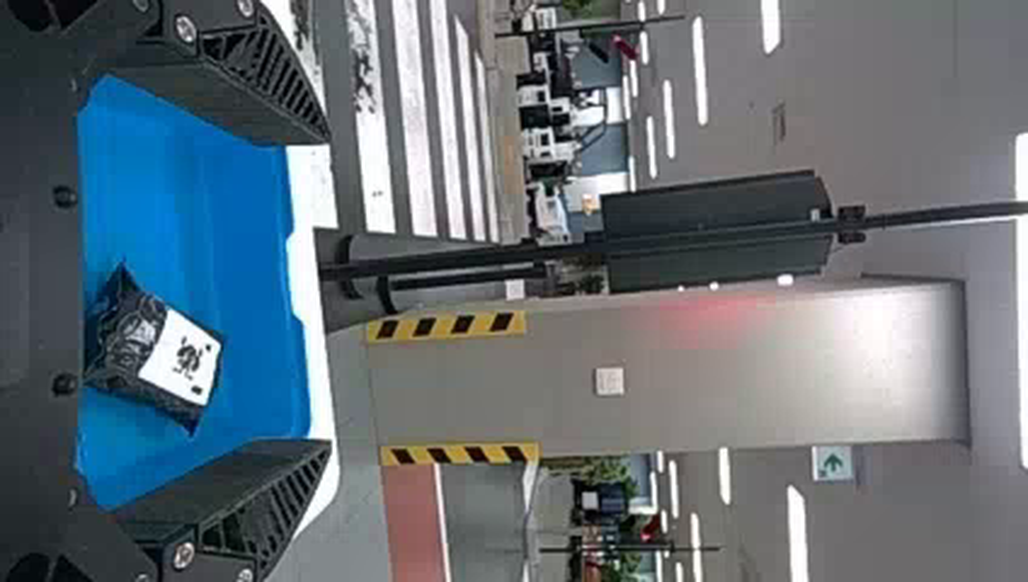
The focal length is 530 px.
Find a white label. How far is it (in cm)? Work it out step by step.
Pixel: (180, 369)
Edges: (171, 391), (200, 329)
Apparent span = sqrt((200 - 171)^2 + (391 - 329)^2) = 68 px
Actual span: about 5.4 cm
Depth = focal length * actual span / apparent span = 530 * 5.4 / 68 = 42.1 cm
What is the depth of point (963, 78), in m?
2.18
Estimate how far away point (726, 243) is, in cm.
164.4
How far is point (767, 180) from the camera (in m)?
1.72
